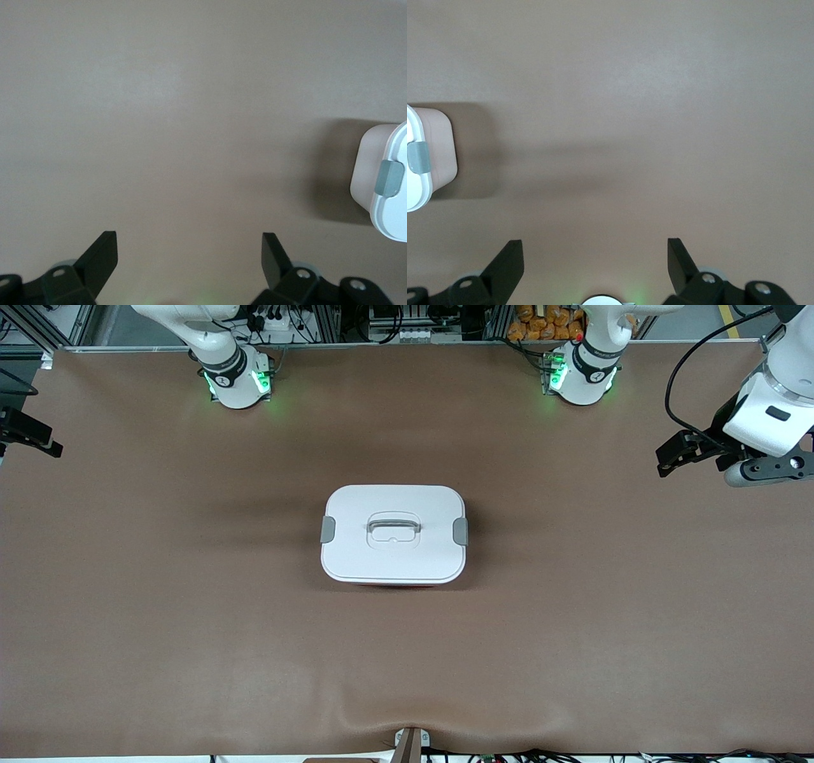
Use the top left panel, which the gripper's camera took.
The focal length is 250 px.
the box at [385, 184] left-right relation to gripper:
Right.
